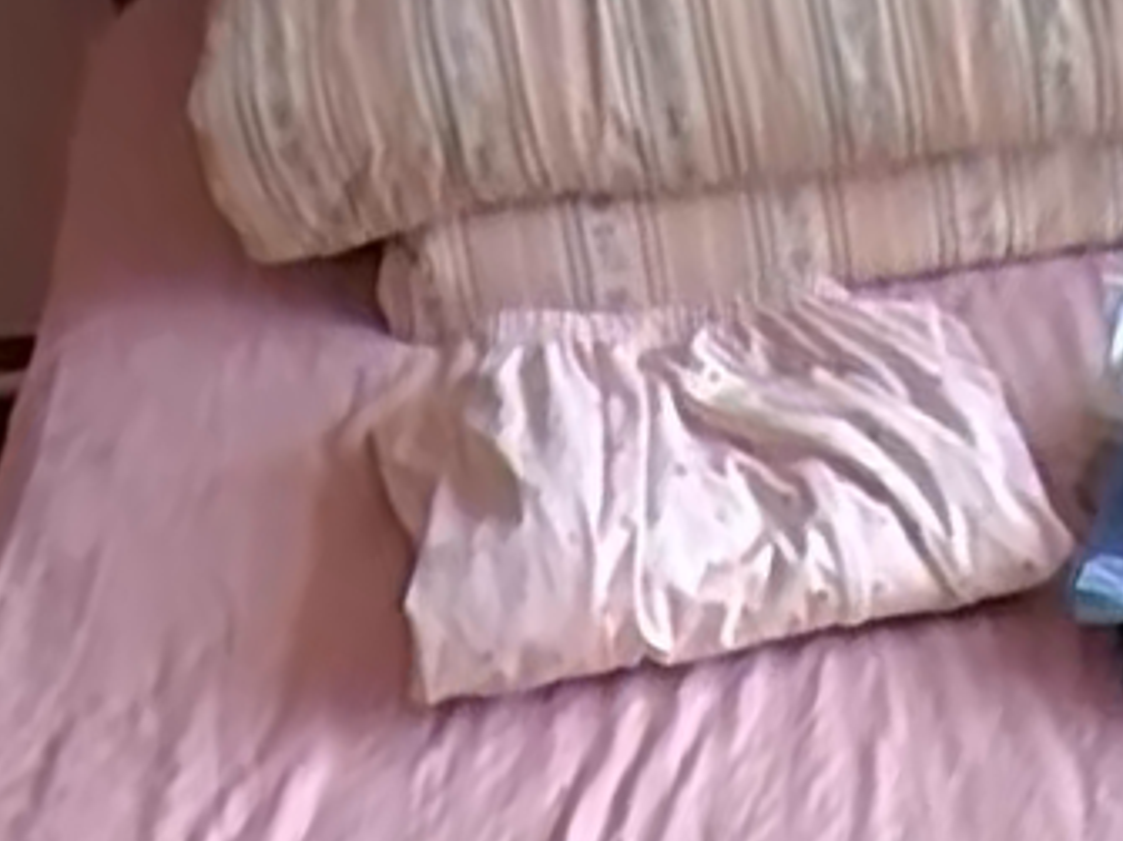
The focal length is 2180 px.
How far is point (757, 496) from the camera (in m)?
0.950
